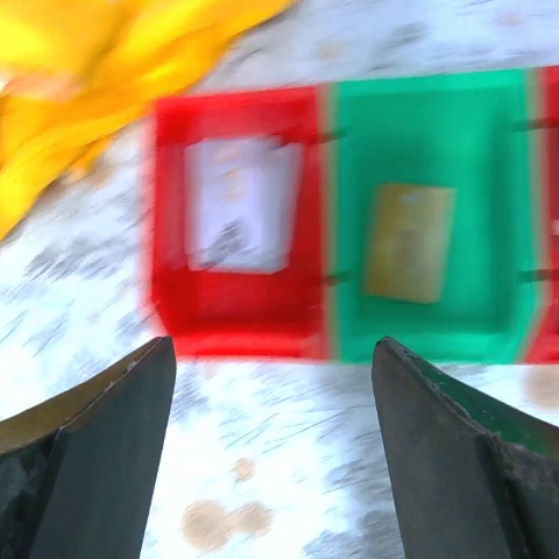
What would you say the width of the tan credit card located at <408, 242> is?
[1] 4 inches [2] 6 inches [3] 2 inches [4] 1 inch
[3] 2 inches
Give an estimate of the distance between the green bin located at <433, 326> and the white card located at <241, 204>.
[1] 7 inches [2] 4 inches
[1] 7 inches
